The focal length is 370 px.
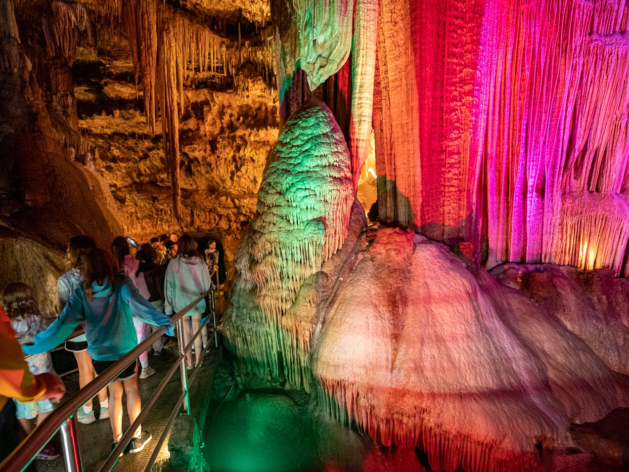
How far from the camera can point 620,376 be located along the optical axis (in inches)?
161

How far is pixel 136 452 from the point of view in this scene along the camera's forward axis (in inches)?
97.2

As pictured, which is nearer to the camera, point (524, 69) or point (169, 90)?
point (524, 69)

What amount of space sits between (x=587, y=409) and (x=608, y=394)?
399 mm

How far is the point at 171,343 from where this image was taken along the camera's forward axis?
478 centimetres

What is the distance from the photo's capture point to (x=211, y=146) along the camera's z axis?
10.1m

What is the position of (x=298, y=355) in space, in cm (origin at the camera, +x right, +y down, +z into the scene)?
(-17, 126, 393)

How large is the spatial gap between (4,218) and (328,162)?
441 cm

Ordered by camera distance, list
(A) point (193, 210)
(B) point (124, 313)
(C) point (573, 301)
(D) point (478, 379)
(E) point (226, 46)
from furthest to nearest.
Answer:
1. (A) point (193, 210)
2. (E) point (226, 46)
3. (C) point (573, 301)
4. (D) point (478, 379)
5. (B) point (124, 313)

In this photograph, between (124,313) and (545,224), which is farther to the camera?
(545,224)

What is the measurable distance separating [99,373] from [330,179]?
272cm

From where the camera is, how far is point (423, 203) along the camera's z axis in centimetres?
448

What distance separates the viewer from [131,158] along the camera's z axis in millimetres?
9946

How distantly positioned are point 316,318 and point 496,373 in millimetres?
1687

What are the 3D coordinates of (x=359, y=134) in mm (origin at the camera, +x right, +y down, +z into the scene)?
(524, -1183, 4369)

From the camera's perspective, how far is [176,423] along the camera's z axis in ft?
9.52

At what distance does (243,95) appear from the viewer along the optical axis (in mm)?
9566

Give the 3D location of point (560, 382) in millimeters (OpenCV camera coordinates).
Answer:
(2325, 1382, 3607)

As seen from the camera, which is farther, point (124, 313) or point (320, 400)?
point (320, 400)

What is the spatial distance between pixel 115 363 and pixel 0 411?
0.44 m

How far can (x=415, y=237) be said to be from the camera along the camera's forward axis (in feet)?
13.9

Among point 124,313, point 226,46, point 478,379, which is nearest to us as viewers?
point 124,313

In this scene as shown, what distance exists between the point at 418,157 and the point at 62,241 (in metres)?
4.87
